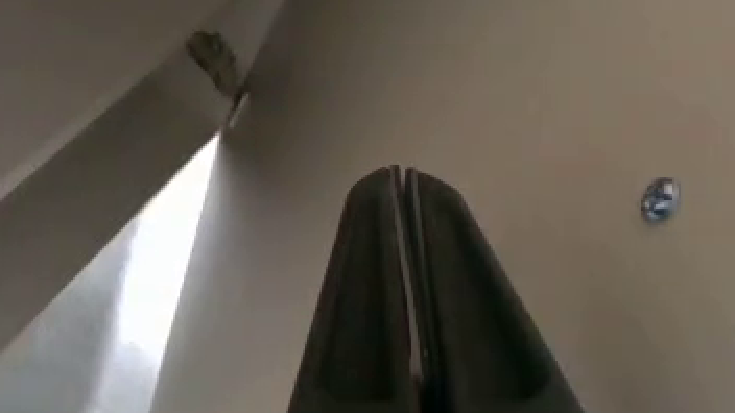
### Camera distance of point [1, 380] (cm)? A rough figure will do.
62

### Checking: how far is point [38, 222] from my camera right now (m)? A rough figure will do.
0.55

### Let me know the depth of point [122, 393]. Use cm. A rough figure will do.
67

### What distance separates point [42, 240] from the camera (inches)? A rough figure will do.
22

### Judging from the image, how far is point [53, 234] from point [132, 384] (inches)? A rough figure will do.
8

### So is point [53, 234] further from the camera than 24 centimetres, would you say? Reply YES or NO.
YES

